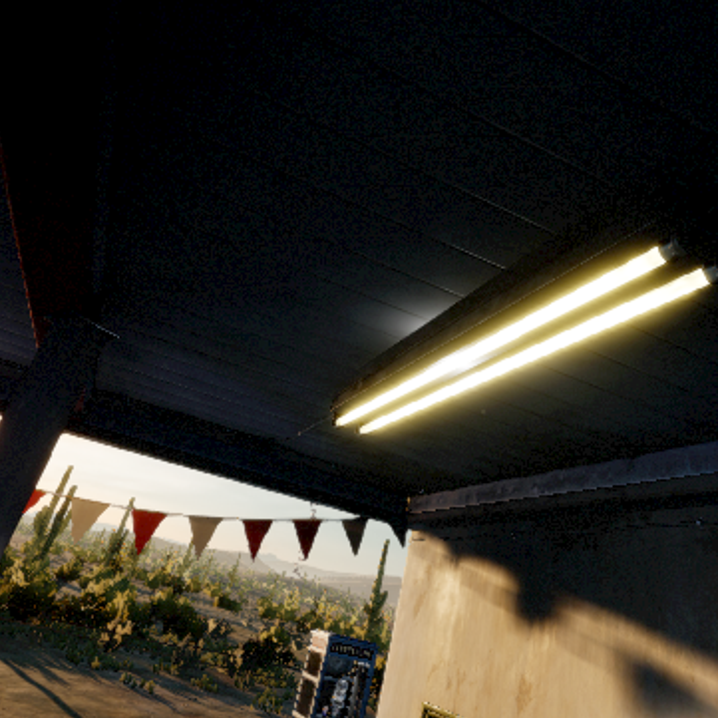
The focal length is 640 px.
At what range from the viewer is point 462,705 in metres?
5.61

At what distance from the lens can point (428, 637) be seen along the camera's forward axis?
21.2ft

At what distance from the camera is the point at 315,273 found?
2856mm

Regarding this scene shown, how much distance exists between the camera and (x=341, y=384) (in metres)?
4.25

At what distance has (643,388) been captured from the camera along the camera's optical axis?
3.17 metres

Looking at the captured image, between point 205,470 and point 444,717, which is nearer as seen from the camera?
point 444,717

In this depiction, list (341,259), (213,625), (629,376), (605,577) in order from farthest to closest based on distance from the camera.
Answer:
(213,625) > (605,577) > (629,376) > (341,259)

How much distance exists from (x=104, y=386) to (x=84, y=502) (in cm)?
111

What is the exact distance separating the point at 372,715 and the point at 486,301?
90.8ft

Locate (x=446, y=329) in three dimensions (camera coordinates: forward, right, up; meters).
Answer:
(2.98, 0.42, 0.15)

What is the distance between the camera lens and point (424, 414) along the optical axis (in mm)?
4434

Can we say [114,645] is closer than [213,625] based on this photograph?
Yes

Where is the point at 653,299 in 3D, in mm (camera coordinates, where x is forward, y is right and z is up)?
(1989, 965, 198)

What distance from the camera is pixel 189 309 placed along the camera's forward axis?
363 cm

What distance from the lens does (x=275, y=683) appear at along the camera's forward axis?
27393 mm

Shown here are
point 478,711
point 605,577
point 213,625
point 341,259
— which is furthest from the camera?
point 213,625

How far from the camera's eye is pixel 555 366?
3.18 m

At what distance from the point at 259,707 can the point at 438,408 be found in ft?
66.9

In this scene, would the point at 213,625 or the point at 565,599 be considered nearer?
the point at 565,599

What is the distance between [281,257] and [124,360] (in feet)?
8.33

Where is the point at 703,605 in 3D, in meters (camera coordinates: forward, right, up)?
(3.65, 1.94, -1.36)

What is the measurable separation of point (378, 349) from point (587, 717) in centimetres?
274

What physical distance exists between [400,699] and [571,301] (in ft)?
18.3
